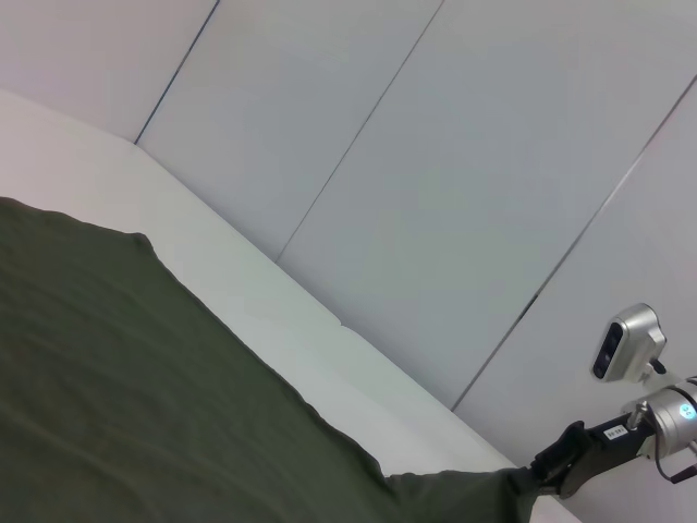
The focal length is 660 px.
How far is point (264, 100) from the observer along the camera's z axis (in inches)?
45.06

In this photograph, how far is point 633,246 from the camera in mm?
882

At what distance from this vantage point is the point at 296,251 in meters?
1.10

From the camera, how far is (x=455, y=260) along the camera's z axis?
98.0 cm

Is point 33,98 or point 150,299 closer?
point 150,299

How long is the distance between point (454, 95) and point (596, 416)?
0.50 m

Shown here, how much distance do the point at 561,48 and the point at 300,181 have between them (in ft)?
1.46

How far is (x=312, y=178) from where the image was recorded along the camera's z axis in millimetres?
1098

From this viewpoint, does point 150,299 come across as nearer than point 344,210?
Yes

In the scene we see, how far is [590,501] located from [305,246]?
0.56 metres

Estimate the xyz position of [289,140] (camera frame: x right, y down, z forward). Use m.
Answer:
(-0.088, -0.213, 1.120)

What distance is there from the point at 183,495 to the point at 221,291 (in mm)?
408

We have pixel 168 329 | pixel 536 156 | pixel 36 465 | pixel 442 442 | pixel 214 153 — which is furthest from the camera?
pixel 214 153

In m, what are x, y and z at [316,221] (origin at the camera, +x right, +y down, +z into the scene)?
(-0.041, -0.073, 1.087)

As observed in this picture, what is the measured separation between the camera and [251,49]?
3.807 feet

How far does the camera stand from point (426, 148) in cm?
102.0

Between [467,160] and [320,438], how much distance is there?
1.823 feet

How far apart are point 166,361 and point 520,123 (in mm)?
650

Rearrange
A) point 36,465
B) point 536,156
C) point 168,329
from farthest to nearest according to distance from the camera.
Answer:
point 536,156 → point 168,329 → point 36,465

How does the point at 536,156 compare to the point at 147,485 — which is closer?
the point at 147,485

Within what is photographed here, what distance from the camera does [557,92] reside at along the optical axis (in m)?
0.94

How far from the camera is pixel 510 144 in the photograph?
966 millimetres

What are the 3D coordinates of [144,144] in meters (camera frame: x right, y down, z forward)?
(-0.362, -0.224, 1.226)
